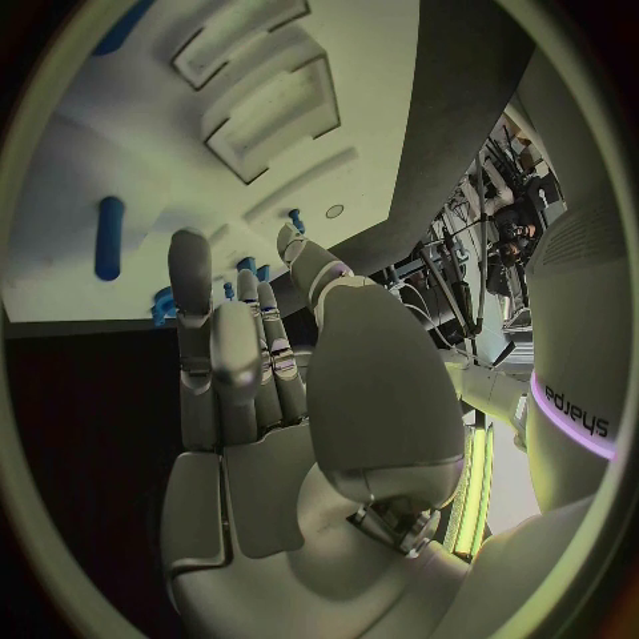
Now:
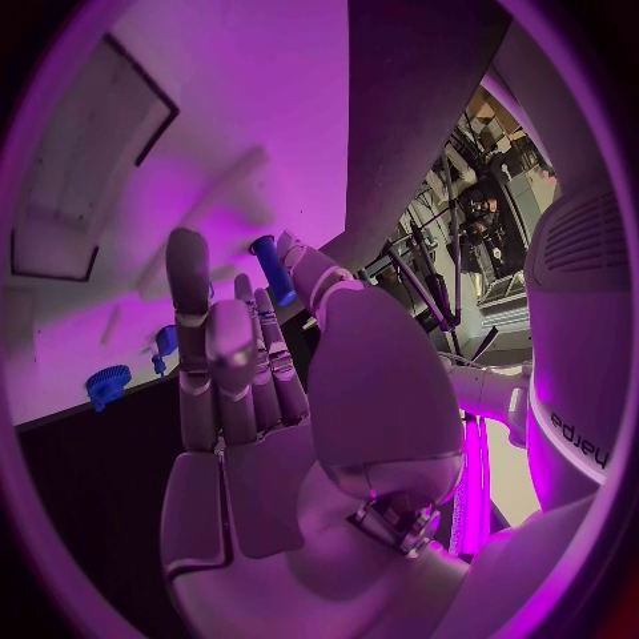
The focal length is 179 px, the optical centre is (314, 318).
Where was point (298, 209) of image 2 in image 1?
[361, 193]
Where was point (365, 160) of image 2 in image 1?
[409, 167]
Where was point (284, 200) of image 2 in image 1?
[355, 184]
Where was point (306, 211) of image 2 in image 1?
[366, 196]
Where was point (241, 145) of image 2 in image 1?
[344, 145]
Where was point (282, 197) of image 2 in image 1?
[355, 182]
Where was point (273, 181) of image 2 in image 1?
[353, 170]
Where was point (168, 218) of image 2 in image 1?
[290, 174]
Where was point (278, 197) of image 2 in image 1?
[352, 181]
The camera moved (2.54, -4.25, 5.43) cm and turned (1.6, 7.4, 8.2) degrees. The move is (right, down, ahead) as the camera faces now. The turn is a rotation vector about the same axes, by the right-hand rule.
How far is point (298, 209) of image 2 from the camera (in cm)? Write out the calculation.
Match in image 1: (361, 193)
Lens distortion: too large to triangulate
Depth by eye ≈ 13.0 cm
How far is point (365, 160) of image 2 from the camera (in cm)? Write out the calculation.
Match in image 1: (409, 167)
Lens distortion: too large to triangulate
Depth by eye ≈ 12.2 cm
